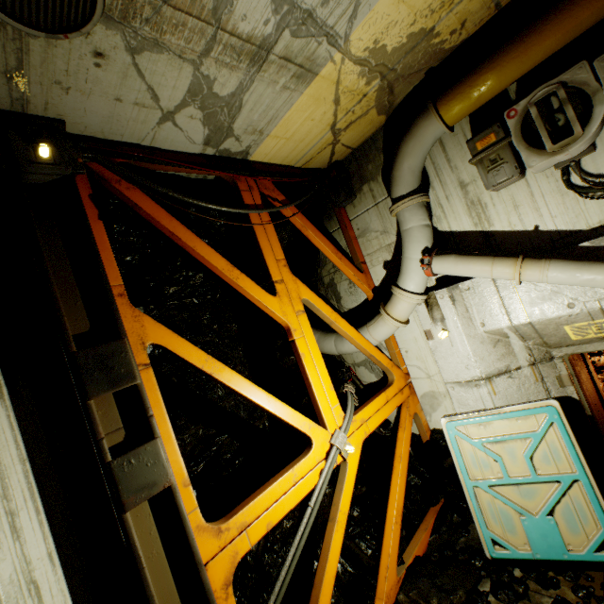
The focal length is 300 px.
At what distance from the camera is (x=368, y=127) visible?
5363mm

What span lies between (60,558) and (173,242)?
11.5ft

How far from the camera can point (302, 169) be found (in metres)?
5.96

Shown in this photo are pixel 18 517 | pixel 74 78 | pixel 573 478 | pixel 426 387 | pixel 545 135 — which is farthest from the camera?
pixel 426 387

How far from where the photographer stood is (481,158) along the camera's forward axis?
14.0ft

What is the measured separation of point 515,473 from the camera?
4391 millimetres

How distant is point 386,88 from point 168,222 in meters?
3.72

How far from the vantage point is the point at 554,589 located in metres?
3.88

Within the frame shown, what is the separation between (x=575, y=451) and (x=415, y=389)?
8.29 feet

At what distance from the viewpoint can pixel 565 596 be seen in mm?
3764

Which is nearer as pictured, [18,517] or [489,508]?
[18,517]

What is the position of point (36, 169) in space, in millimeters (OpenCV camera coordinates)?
(-2570, -1283, 2922)

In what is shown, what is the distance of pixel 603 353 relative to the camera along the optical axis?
926 centimetres

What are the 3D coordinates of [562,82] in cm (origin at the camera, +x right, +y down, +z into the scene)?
(292, -246, 339)

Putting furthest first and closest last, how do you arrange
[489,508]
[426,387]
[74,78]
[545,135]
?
[426,387]
[489,508]
[545,135]
[74,78]

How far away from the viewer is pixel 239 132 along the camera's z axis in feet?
14.0

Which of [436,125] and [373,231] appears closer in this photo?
[436,125]

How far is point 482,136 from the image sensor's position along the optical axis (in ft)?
13.8

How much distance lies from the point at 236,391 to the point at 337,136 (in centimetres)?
451

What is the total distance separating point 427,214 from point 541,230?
60.2 inches

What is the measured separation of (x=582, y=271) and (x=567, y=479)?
110 inches

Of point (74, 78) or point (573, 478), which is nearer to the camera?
point (74, 78)

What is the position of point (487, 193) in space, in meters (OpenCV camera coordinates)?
(2.84, -1.65, 4.62)
